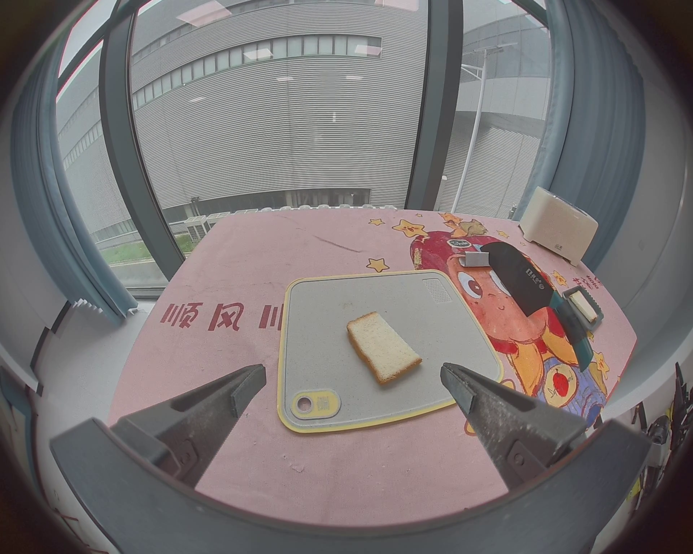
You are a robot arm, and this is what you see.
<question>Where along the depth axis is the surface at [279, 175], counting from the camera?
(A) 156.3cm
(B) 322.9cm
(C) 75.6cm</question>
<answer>C</answer>
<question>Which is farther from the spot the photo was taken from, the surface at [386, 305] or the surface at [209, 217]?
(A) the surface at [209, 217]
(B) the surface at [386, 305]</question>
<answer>A</answer>
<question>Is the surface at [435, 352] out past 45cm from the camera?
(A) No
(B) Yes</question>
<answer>A</answer>
